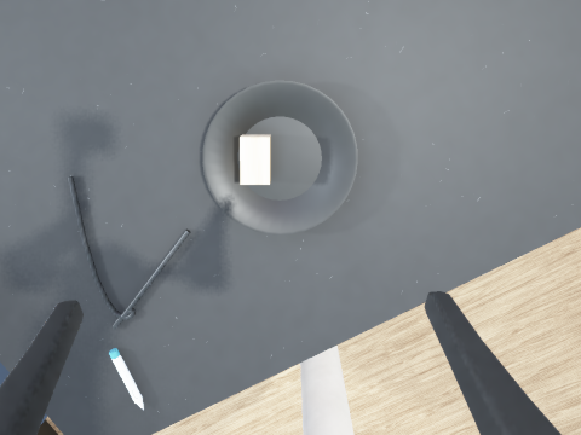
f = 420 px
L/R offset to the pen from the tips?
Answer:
left 0.151 m
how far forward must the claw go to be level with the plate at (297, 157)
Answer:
0.282 m
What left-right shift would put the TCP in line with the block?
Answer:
right 0.005 m
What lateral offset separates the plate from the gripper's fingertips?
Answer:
right 0.047 m
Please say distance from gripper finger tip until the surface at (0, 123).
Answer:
0.421 m
